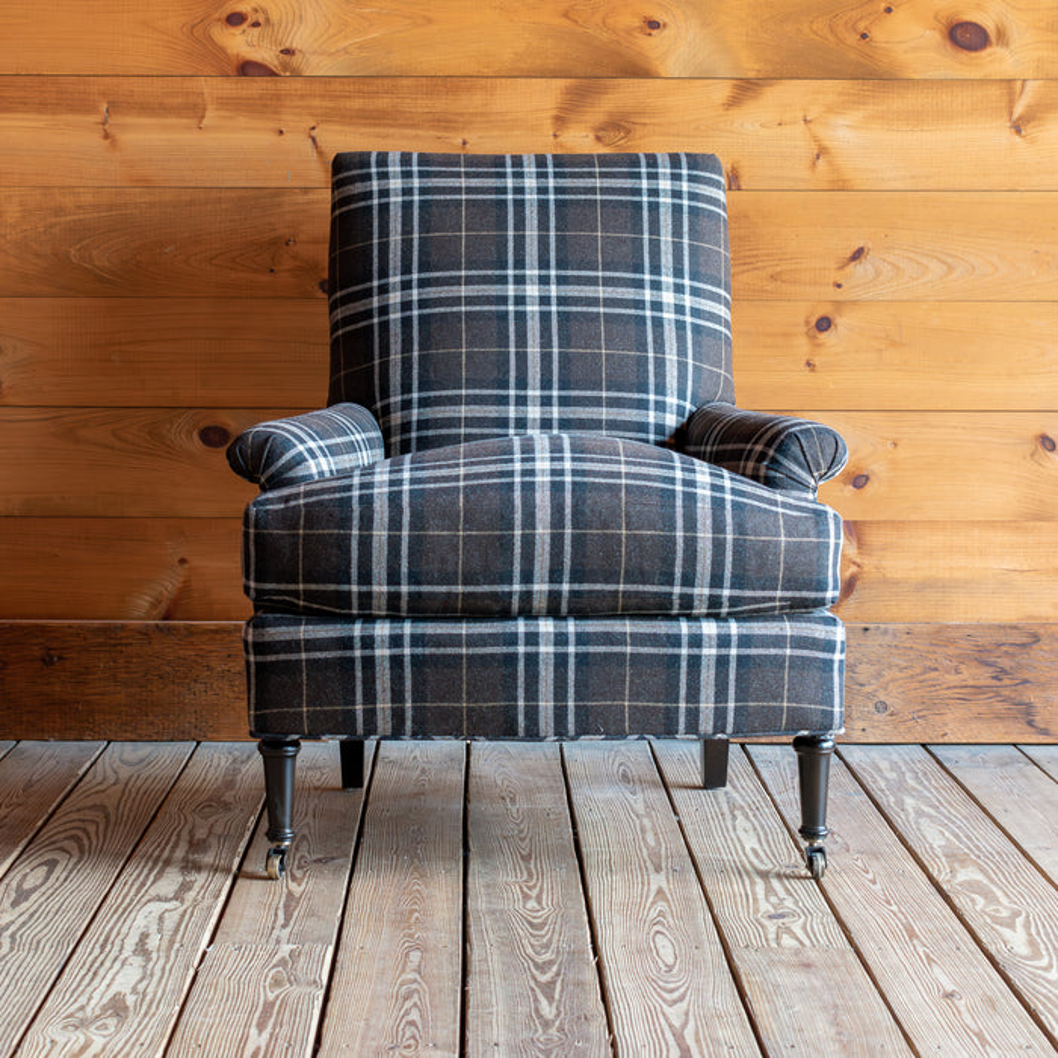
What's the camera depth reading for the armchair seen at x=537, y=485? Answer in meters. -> 2.1 m
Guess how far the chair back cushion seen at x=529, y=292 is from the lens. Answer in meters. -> 2.5 m
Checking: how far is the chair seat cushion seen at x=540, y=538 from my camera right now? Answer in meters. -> 2.1 m
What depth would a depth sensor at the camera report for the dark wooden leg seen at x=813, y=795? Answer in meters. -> 2.2 m
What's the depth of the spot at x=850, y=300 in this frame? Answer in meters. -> 2.8 m
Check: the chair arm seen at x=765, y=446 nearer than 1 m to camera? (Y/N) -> N
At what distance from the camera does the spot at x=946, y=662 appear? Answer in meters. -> 2.8 m
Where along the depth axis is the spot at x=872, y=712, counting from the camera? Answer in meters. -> 2.8 m
